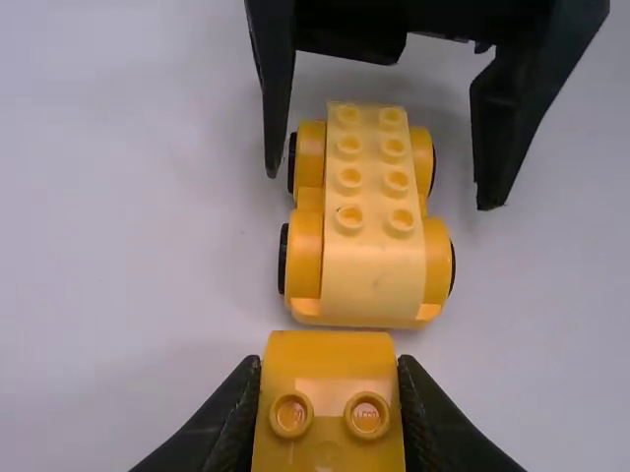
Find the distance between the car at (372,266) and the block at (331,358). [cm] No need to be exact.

4 cm.

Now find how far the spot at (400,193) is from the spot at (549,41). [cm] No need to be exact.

8 cm.

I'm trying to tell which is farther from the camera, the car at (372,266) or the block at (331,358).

The car.

